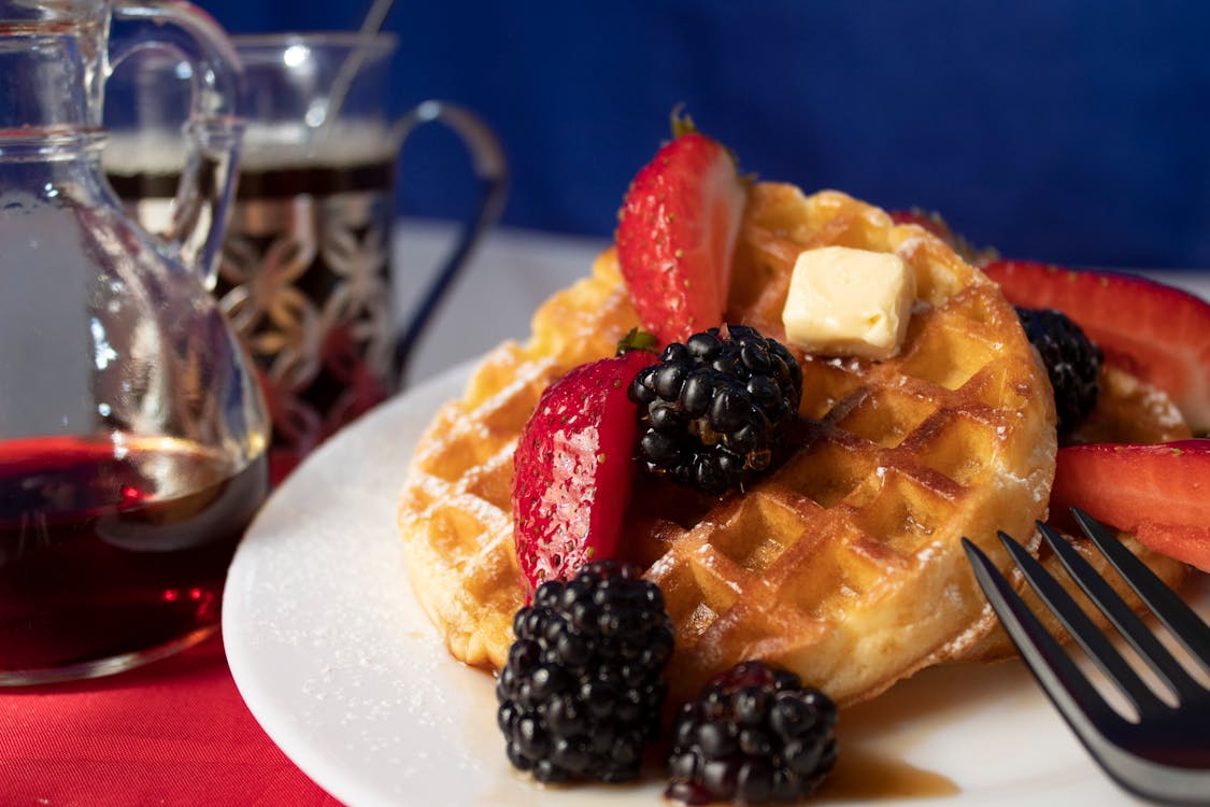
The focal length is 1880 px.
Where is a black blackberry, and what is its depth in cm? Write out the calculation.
Position in the image: (586, 677)
Edges: (554, 780), (620, 563)
Apparent size = √((620 - 554)² + (780 - 563)²) = 227 px
Physical size ≈ 2.9 cm
Distance from the camera = focal length × physical size / apparent size = 1880 × 2.9 / 227 = 24.0 cm
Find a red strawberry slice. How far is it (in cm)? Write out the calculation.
Position in the image: (577, 469)
Edges: (530, 591), (608, 358)
Apparent size = √((608 - 530)² + (591 - 358)²) = 246 px
Physical size ≈ 3.5 cm
Distance from the camera = focal length × physical size / apparent size = 1880 × 3.5 / 246 = 26.7 cm
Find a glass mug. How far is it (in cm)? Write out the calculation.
Position in the image: (309, 217)
Edges: (276, 37), (345, 421)
Apparent size = √((345 - 276)² + (421 - 37)²) = 390 px
Physical size ≈ 9.0 cm
Distance from the camera = focal length × physical size / apparent size = 1880 × 9.0 / 390 = 43.4 cm
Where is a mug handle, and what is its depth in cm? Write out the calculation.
Position in the image: (472, 224)
Edges: (402, 381), (472, 113)
Apparent size = √((472 - 402)² + (381 - 113)²) = 277 px
Physical size ≈ 7.3 cm
Distance from the camera = focal length × physical size / apparent size = 1880 × 7.3 / 277 = 49.5 cm
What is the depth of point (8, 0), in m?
0.279
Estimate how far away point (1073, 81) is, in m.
0.540
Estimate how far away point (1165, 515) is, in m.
0.272
